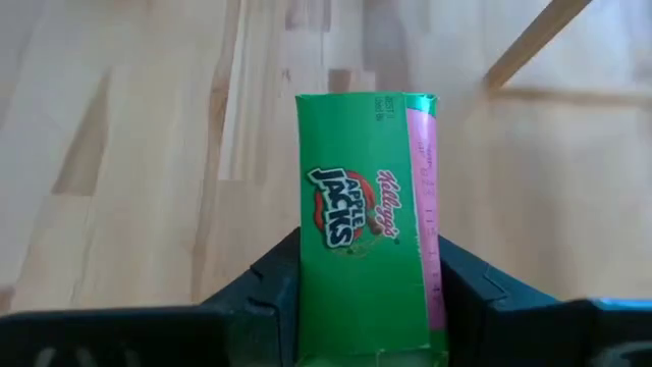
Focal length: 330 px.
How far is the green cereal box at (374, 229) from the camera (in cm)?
7.9
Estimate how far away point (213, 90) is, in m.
0.292
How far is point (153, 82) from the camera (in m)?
0.290
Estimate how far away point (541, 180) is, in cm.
29.5
